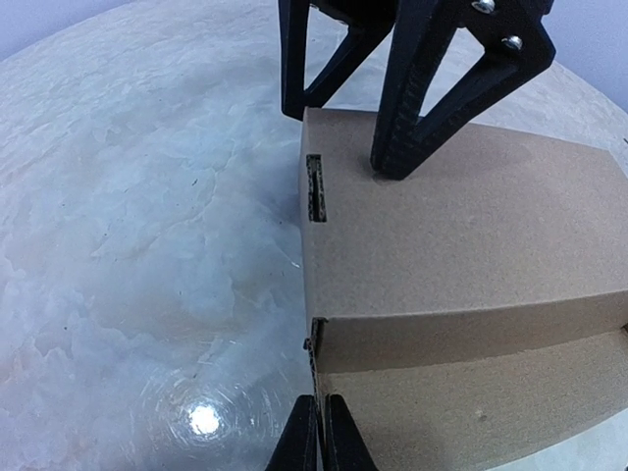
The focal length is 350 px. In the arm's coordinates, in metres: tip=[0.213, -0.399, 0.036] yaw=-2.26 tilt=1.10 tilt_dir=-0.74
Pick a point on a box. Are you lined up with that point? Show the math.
Box: at (467, 280)
Where the gripper would land, going straight down: (313, 418)
Error right in the picture ≈ 0.043 m
Error up in the picture ≈ 0.030 m
Picture right, in the arm's axes = (cos(yaw), sin(yaw)) = (cos(-2.26), sin(-2.26)) = (-0.636, -0.772)
Picture up, in the arm's axes = (-sin(yaw), cos(yaw)) = (0.772, -0.636)
Move = error right × picture right + error up × picture up = 0.043 × (-0.636, -0.772) + 0.030 × (0.772, -0.636) = (-0.004, -0.052) m
Goal = tip + move = (0.213, -0.399) + (-0.004, -0.052) = (0.209, -0.451) m
Distance to move = √((-0.004)² + (-0.052)²) = 0.052 m
Lined up (within 0.02 m)? 0.052 ≥ 0.02, so no
